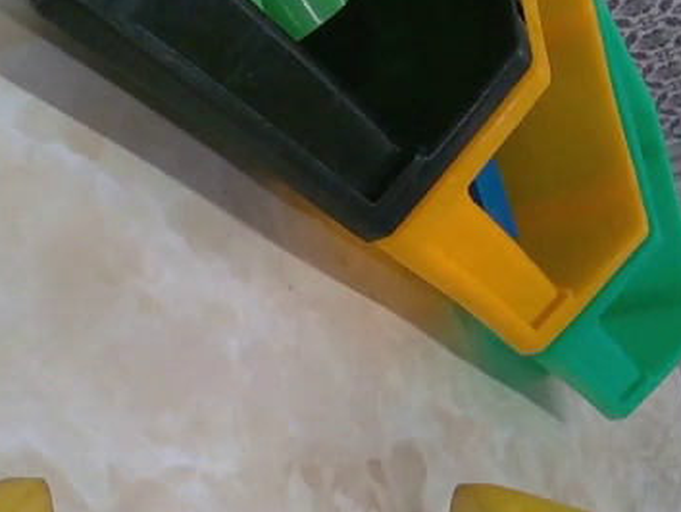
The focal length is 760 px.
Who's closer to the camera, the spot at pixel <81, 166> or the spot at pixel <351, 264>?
The spot at pixel <81, 166> sits closer.

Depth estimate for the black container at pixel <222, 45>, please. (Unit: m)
Its depth is about 0.161 meters.

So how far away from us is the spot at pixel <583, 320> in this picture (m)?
Depth: 0.316 meters.

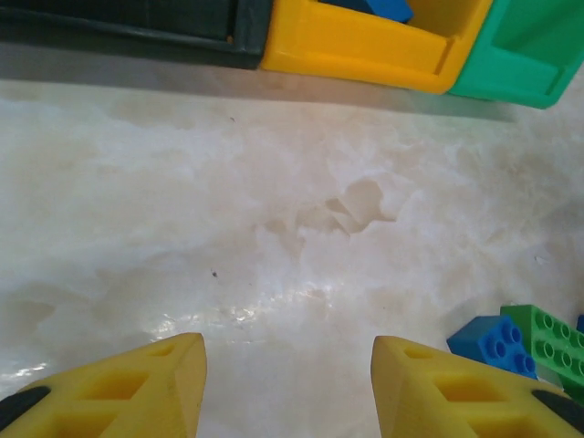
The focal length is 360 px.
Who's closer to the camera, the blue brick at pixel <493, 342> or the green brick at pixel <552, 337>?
The blue brick sits closer.

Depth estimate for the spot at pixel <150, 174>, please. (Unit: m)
Its depth is about 0.146 meters.

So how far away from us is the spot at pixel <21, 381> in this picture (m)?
Depth: 0.110 meters.

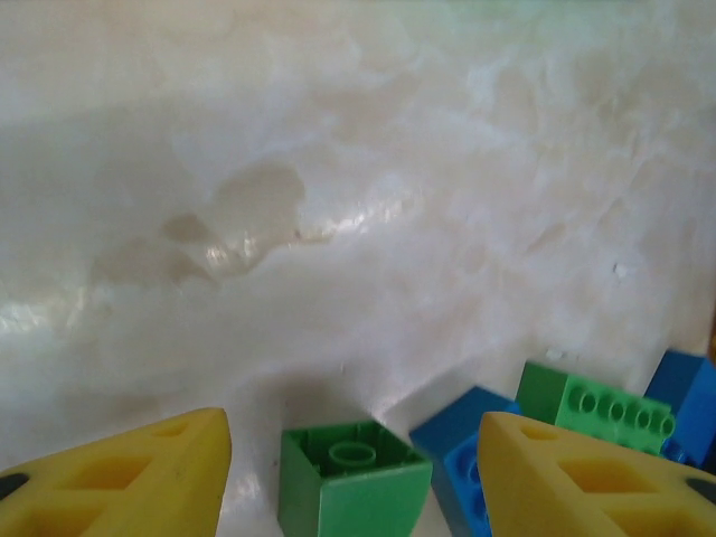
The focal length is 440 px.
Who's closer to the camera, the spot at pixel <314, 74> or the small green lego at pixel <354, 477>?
The small green lego at pixel <354, 477> sits closer.

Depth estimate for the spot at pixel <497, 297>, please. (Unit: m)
Its depth is about 0.160 meters.

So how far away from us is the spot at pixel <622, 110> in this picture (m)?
Depth: 0.183 meters.

